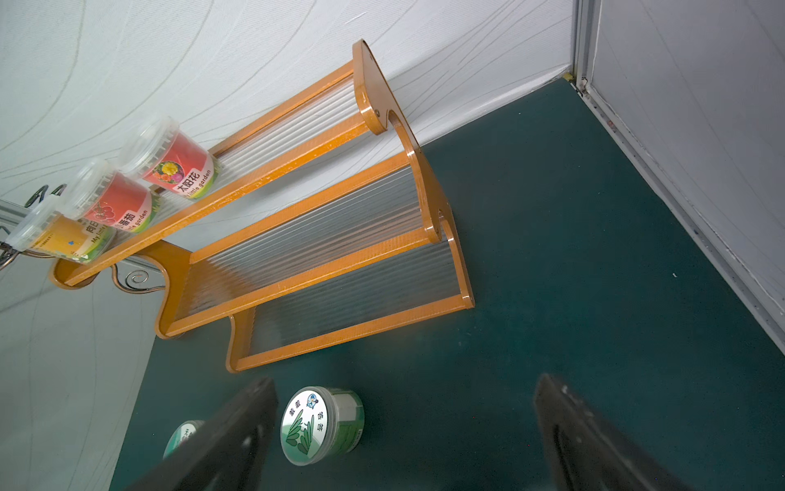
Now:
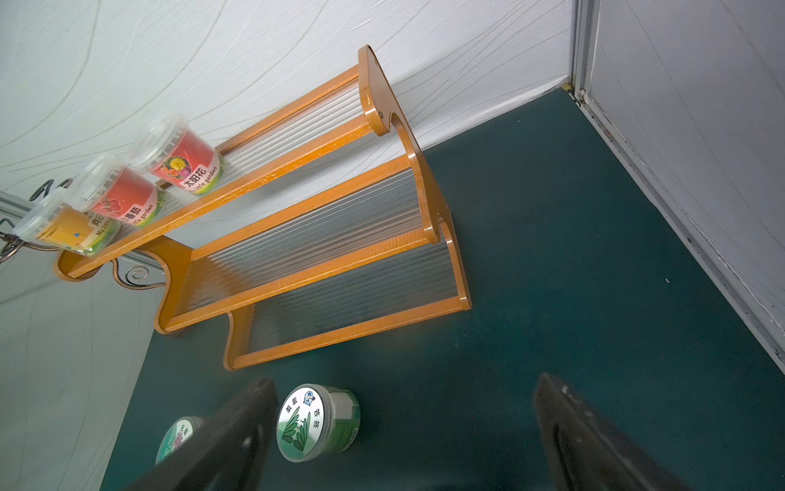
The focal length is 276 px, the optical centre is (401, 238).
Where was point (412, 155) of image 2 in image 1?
[411, 152]
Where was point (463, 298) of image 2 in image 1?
[465, 297]
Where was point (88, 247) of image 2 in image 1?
[84, 254]
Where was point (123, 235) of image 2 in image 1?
[119, 242]
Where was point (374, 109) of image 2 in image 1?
[370, 108]
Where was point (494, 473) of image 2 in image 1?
[500, 473]
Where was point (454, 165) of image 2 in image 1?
[454, 160]
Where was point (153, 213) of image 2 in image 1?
[148, 218]
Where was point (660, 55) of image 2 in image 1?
[665, 42]
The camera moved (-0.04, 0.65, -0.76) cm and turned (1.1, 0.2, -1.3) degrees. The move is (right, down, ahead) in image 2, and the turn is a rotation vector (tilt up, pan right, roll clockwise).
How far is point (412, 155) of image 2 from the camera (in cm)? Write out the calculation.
In image 1: (411, 152)
Lens distortion: small
Corrected for the turn = (411, 152) rotated by (-1.1, -0.2, 1.3) degrees = (412, 158)
Parallax in y = 158 - 155 = 3 px, too small to triangulate
Depth ≈ 34.6 cm
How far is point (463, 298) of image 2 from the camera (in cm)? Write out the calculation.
In image 1: (465, 297)
Lens distortion: small
Corrected for the turn = (465, 297) rotated by (-1.1, -0.2, 1.3) degrees = (463, 304)
Parallax in y = 304 - 298 = 6 px, too small to triangulate
Depth ≈ 41.9 cm
